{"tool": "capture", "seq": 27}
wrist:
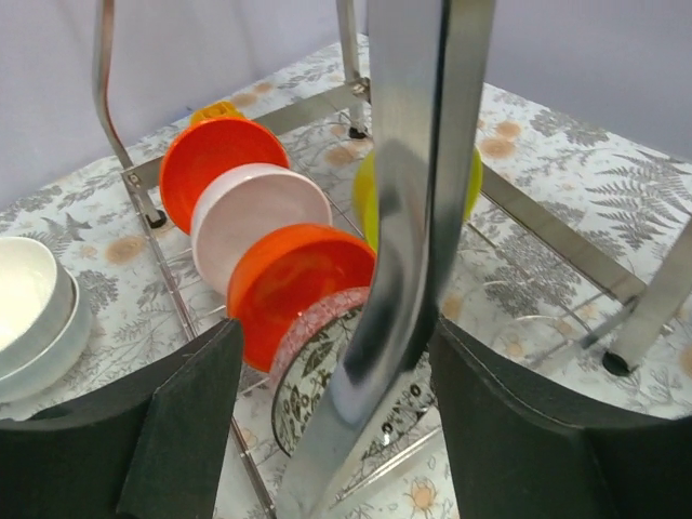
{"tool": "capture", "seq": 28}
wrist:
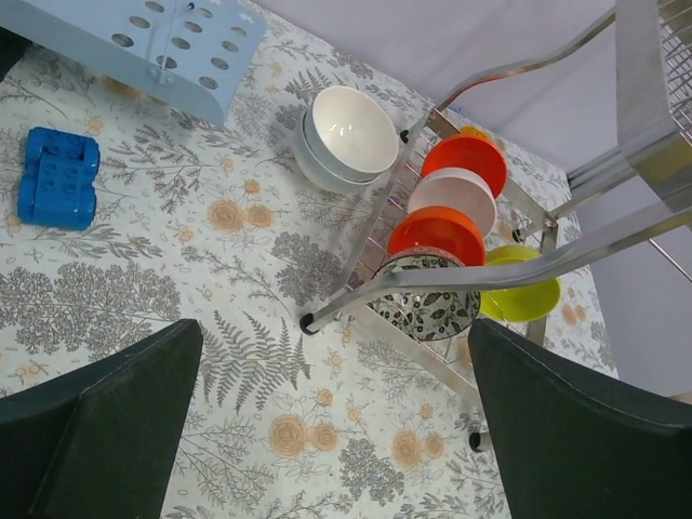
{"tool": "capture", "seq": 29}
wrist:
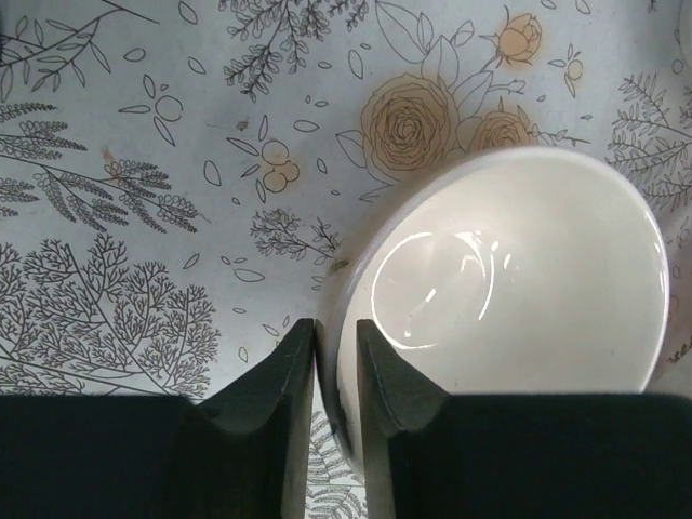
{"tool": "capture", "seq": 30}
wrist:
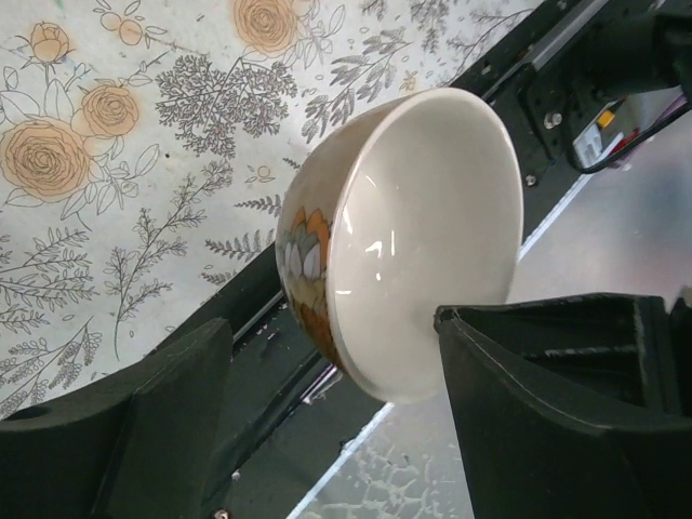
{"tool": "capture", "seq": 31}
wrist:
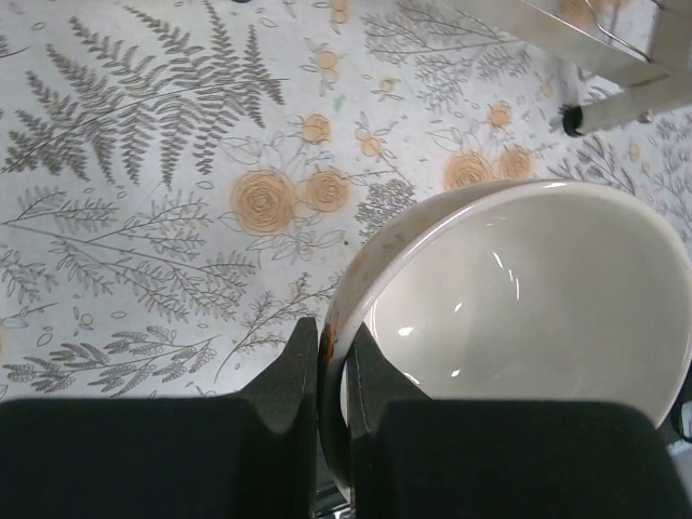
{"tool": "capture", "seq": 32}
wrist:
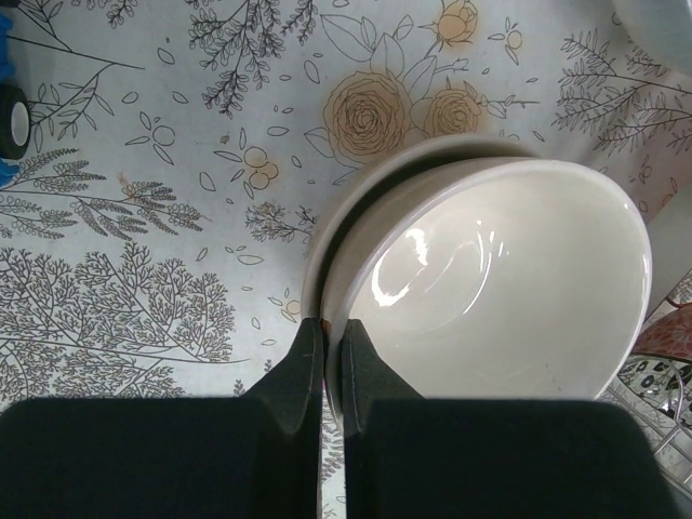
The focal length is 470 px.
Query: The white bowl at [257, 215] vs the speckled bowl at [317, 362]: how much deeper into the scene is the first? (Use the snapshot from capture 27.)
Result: approximately 10.1 centimetres
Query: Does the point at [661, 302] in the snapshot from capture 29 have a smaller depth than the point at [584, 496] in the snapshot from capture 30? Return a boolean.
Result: false
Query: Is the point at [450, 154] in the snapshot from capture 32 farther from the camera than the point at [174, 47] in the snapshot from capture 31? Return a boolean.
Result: false
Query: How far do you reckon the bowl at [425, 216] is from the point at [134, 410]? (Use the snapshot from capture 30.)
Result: approximately 15.8 centimetres
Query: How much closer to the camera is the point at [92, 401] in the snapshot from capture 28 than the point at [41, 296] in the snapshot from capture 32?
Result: 10.8 centimetres
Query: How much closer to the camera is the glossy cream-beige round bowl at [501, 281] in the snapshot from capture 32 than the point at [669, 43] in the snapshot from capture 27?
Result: 31.4 centimetres
